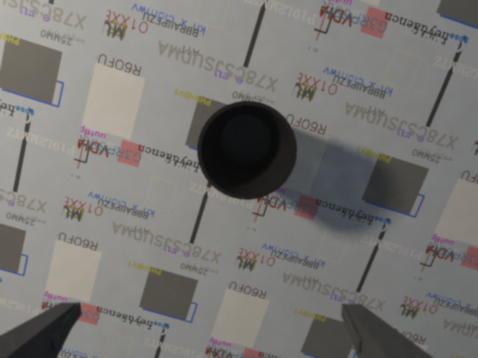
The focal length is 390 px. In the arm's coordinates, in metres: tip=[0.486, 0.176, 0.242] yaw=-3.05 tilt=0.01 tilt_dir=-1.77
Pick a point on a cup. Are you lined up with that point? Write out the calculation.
Cup: at (246, 150)
Spot straight below the gripper: (228, 181)
Gap right in the picture ≈ 0.016 m
Gap up in the picture ≈ 0.018 m
Picture right, in the arm's axes = (cos(yaw), sin(yaw)) = (cos(-3.05), sin(-3.05)) = (-0.996, -0.091)
Picture up, in the arm's axes = (-sin(yaw), cos(yaw)) = (0.091, -0.996)
Move = gap right × picture right + gap up × picture up = 0.016 × (-0.996, -0.091) + 0.018 × (0.091, -0.996) = (-0.014, -0.019) m
Target = tip + move = (0.486, 0.176) + (-0.014, -0.019) = (0.472, 0.157) m
Length of the move = √((-0.014)² + (-0.019)²) = 0.024 m
Lined up (within 0.02 m)? 0.024 ≥ 0.02, so no
